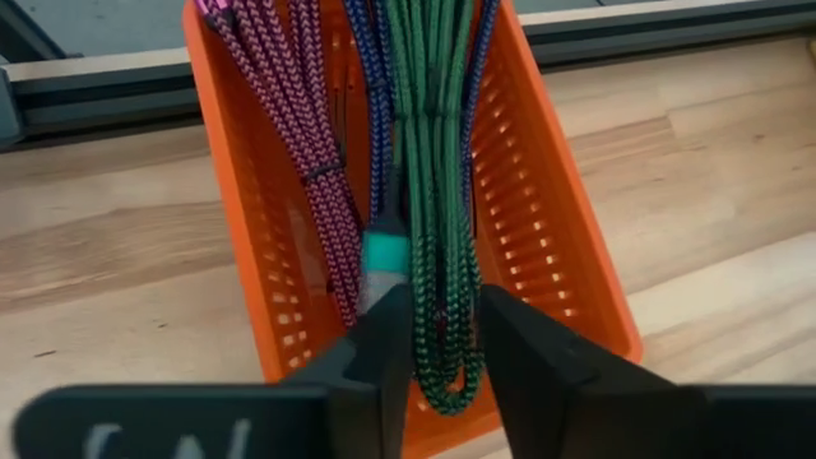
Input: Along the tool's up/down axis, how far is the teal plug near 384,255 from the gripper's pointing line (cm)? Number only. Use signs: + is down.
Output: -1.0
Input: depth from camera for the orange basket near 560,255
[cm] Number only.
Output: 15.5
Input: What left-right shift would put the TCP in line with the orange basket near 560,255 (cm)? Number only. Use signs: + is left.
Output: -4.6
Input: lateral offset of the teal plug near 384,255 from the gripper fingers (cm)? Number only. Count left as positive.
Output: 1.8
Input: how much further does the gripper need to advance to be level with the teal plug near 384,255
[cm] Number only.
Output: 0.9
